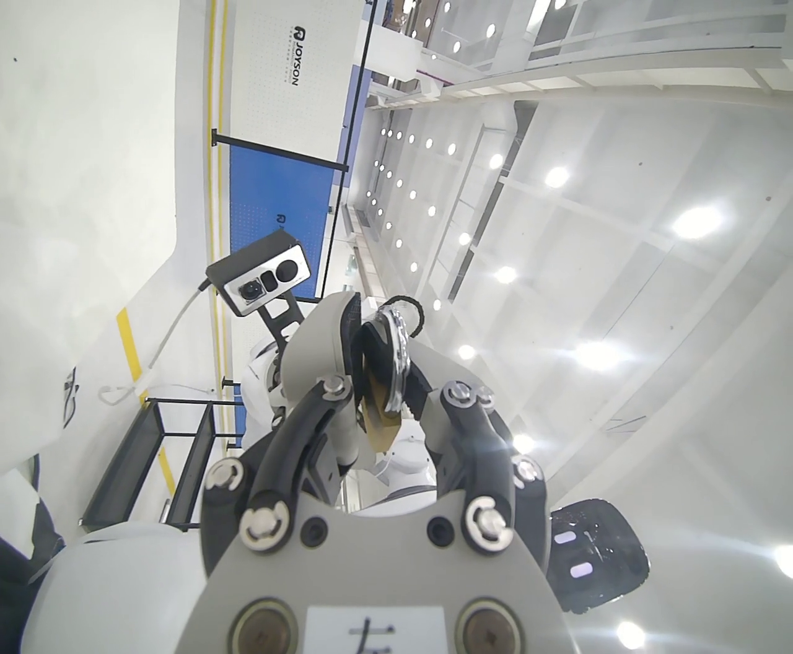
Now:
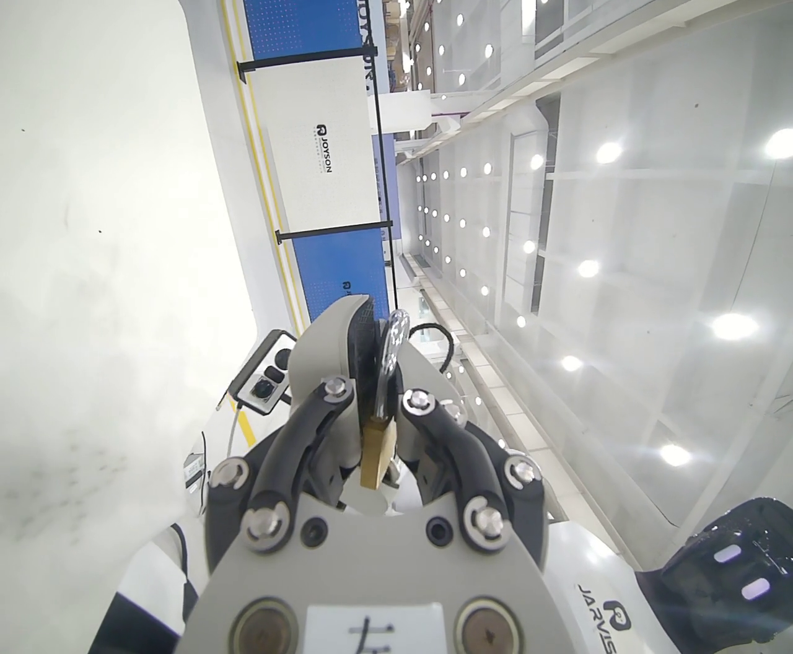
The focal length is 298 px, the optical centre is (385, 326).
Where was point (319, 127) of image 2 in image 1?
[298, 30]
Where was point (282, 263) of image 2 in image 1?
[212, 169]
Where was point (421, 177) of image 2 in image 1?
[387, 131]
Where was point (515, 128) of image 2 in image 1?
[488, 120]
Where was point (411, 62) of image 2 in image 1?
[413, 4]
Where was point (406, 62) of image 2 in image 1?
[407, 2]
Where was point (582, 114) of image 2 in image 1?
[548, 132]
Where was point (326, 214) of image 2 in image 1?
[277, 131]
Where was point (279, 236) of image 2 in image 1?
[214, 137]
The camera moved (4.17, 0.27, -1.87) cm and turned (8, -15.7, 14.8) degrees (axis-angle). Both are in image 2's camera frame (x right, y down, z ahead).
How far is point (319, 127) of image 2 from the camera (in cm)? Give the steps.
In image 1: (298, 30)
Lens distortion: too large to triangulate
Depth ~ 256.7 cm
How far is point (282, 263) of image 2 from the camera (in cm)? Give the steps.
In image 1: (212, 169)
Lens distortion: small
With the camera's turn undone = (212, 169) rotated by (-8, 15.7, -14.8) degrees = (290, 264)
Disparity in x = 290 - 282 = 8 px, too small to triangulate
Depth ~ 308.8 cm
